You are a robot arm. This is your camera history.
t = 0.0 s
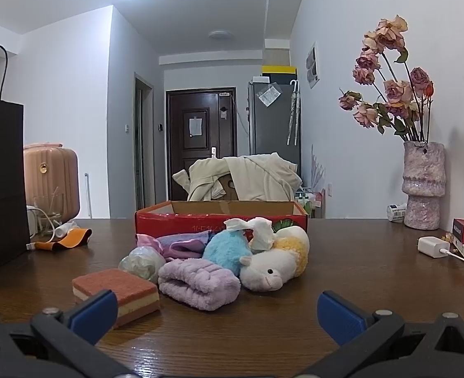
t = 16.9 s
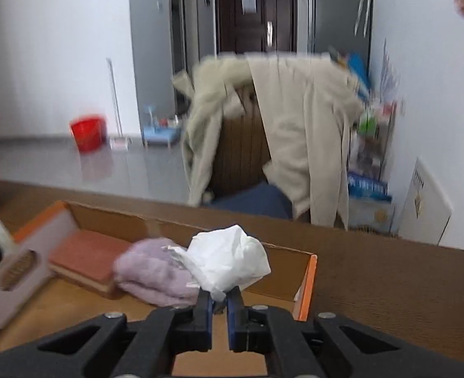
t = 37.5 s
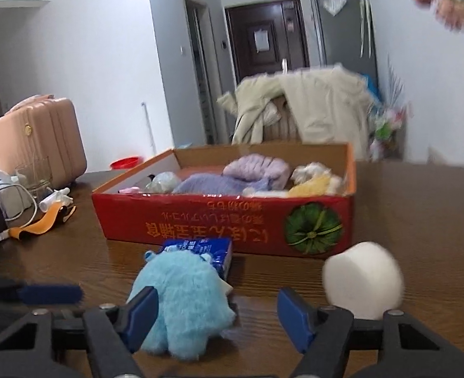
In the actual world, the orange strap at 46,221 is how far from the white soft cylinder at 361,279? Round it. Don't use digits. Twenty inches
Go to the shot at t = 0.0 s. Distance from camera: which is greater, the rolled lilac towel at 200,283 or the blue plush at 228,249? The blue plush
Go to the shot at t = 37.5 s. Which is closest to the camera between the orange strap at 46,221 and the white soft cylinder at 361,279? The white soft cylinder
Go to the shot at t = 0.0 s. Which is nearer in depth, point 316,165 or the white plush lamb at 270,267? The white plush lamb at 270,267
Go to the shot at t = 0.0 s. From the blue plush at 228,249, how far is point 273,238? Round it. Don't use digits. Three inches
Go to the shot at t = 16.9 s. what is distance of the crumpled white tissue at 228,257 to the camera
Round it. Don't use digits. Five inches
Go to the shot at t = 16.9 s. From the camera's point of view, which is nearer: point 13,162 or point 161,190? Point 161,190
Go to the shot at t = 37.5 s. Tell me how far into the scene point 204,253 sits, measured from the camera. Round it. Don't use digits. Twelve inches
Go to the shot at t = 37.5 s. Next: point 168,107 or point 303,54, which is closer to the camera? Point 168,107
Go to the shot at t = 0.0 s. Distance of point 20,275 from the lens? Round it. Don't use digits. Seventeen inches
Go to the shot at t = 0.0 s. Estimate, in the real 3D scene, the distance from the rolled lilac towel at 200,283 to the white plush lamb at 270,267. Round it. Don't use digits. Four inches
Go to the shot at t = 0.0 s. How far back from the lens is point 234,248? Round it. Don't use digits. Sixteen inches
